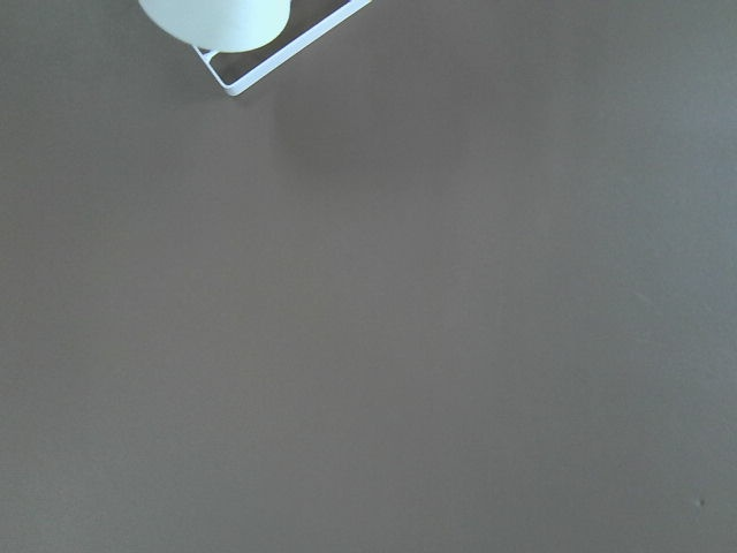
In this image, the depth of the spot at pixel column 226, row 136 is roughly 0.349 m.
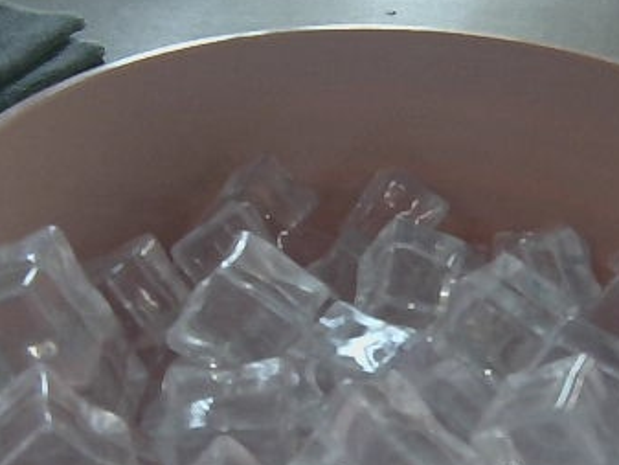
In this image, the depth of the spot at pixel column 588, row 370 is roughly 0.172 m.
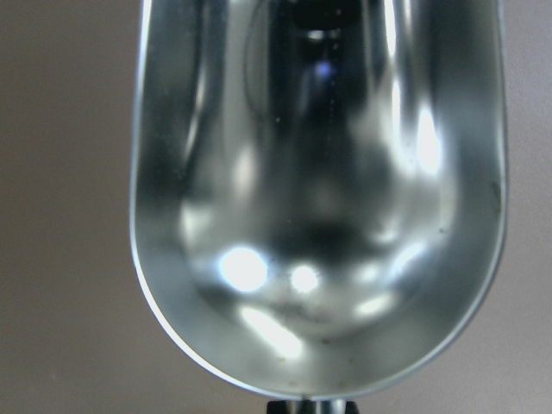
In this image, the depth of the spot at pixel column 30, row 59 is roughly 0.178 m.
